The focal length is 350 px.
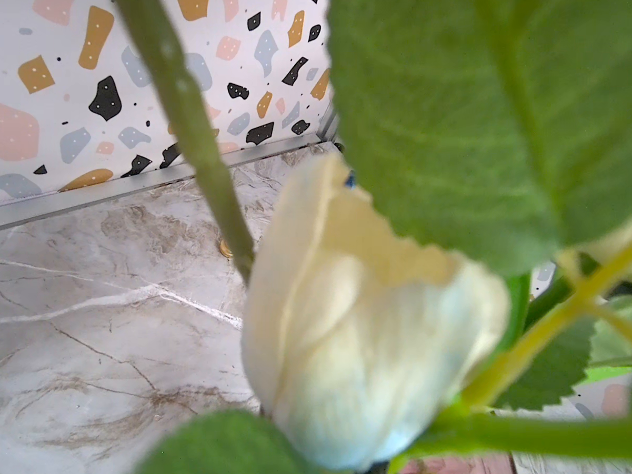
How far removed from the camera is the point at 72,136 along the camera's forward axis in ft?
1.11

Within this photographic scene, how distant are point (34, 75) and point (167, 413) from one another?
28.3 centimetres

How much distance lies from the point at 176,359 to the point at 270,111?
1.248 feet

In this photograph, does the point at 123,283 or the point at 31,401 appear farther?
the point at 123,283

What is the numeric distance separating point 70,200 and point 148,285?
0.13 metres

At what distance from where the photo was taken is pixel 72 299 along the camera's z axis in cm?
28.8

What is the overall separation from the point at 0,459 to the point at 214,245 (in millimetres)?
246

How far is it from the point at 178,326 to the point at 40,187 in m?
0.20

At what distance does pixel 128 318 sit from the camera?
0.30 m

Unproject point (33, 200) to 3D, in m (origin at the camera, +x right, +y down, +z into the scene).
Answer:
(-0.287, -0.034, 0.335)

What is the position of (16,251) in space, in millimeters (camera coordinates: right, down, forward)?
(-267, 12, 289)

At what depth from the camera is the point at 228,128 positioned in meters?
0.50

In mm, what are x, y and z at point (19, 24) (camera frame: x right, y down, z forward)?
(-219, -146, 251)

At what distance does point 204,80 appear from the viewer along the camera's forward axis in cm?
42.0

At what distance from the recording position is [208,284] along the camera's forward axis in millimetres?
360

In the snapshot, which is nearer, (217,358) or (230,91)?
(217,358)

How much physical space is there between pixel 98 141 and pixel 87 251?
0.383 feet

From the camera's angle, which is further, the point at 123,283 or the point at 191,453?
the point at 123,283

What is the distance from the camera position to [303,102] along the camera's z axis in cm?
60.5

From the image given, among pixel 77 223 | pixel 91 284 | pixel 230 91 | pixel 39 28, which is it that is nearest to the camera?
pixel 39 28

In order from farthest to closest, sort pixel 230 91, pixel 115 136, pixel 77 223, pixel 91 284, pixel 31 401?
pixel 230 91 > pixel 115 136 > pixel 77 223 > pixel 91 284 > pixel 31 401

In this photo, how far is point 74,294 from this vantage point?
0.954 feet

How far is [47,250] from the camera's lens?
0.30 meters
